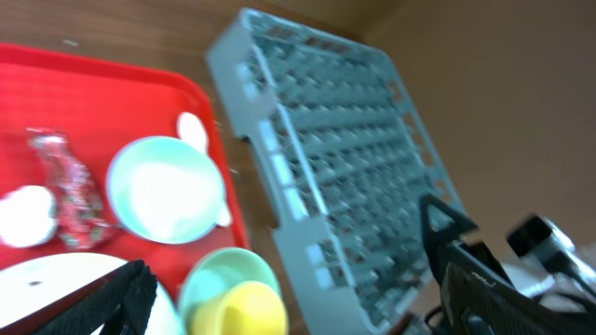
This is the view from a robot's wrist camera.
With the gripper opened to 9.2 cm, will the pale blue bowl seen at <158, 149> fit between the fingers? nope
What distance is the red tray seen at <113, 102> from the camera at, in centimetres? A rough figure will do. Maybe 36 cm.
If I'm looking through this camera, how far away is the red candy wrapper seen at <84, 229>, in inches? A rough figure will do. The red candy wrapper seen at <84, 229> sits about 11 in away.
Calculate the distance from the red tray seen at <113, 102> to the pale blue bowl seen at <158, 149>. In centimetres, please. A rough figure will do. Somewhere around 9 cm.
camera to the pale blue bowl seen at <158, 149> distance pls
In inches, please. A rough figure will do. Its depth is about 13 in.
